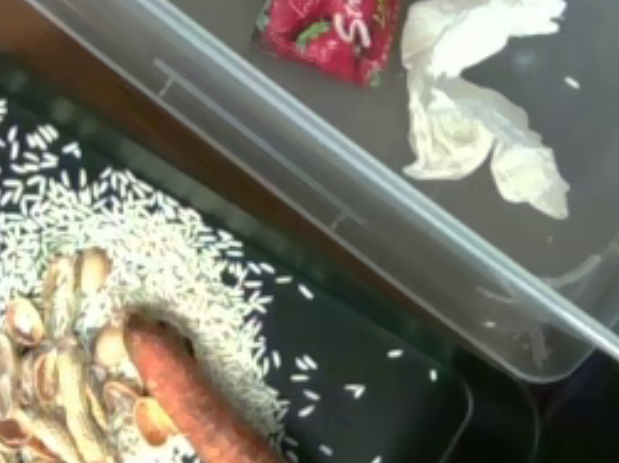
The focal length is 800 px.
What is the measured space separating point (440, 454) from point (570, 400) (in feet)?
0.203

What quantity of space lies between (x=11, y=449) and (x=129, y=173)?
113 millimetres

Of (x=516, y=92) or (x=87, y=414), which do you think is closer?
(x=87, y=414)

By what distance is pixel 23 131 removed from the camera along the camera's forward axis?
0.296 metres

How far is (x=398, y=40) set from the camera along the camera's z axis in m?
0.323

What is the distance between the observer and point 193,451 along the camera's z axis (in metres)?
0.309

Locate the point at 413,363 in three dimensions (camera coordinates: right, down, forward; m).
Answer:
(0.042, 0.055, 0.332)

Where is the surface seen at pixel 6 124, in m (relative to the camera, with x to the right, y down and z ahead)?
(-0.113, -0.040, 0.294)

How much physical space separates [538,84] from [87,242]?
0.195 metres

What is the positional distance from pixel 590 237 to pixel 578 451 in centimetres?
9.3

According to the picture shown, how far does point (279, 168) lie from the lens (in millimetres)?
314

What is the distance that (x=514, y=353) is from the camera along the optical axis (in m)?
0.337

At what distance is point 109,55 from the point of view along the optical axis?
301 mm

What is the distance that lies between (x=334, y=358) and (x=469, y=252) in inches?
4.33

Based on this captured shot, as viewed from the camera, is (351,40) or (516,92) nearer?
(351,40)

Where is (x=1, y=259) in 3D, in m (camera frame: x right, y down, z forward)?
(-0.116, 0.011, 0.296)

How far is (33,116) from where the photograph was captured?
0.296 m

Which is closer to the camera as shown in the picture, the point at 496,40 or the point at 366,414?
the point at 496,40

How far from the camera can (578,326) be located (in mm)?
235

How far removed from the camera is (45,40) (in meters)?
0.299

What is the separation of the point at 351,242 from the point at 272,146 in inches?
1.92
